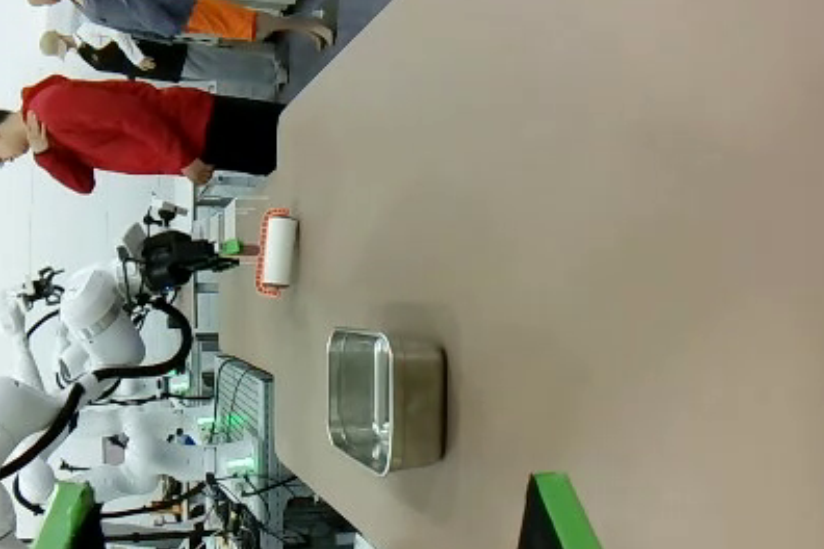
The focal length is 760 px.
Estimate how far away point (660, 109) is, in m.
0.384
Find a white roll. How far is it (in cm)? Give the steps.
Pixel: (284, 229)
Edges: (275, 286), (282, 217)
Size in the image = sqrt((282 - 275)**2 + (286 - 217)**2) = 69 px
Actual size ~ 10.4 cm
Depth = focal length * actual size / size in the image = 760 * 10.4 / 69 = 114.6 cm
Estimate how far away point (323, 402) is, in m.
1.001
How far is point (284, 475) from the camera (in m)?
2.122
